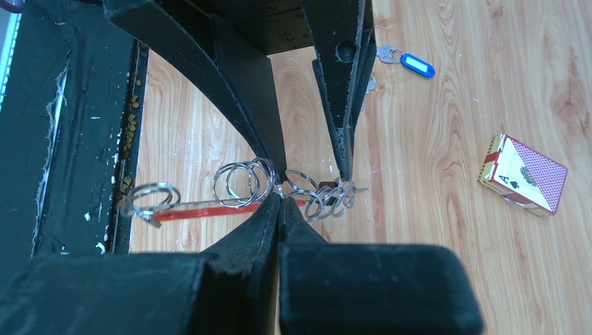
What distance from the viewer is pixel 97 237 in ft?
0.98

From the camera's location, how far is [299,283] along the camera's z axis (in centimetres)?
3.2

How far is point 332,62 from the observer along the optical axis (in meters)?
0.12

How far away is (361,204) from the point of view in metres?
0.34

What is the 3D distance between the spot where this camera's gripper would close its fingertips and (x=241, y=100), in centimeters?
5.2

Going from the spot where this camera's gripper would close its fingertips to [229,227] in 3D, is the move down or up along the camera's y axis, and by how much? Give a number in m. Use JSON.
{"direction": "down", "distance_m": 0.047}

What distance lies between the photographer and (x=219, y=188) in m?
0.32

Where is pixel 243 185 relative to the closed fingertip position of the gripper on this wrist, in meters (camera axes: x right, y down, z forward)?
(-0.048, 0.004, 0.178)

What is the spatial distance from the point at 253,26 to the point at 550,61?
0.48 meters

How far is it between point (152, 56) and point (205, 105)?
0.277 feet

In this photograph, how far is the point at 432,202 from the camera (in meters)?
0.35

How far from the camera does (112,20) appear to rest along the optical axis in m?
0.10

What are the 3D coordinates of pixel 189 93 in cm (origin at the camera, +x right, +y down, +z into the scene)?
(-11.8, -8.3, 34.1)

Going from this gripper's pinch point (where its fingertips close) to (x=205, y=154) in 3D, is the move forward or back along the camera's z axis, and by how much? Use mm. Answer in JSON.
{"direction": "forward", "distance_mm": 180}

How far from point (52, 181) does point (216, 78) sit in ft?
0.92

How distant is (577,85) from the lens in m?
0.42

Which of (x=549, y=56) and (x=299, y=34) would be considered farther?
(x=549, y=56)

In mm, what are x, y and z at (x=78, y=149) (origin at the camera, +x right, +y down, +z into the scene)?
(-226, -17, 313)

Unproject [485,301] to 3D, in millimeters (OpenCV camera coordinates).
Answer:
(219, 154, 338)

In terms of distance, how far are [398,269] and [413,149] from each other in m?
0.36

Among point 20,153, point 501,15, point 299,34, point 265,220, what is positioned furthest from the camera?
point 501,15

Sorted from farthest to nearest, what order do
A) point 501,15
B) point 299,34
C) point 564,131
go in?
point 501,15
point 564,131
point 299,34

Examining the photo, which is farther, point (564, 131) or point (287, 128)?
point (564, 131)

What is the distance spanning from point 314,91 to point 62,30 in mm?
292

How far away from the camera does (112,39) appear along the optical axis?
0.34 metres

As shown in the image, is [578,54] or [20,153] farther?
[578,54]

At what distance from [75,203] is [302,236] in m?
0.31
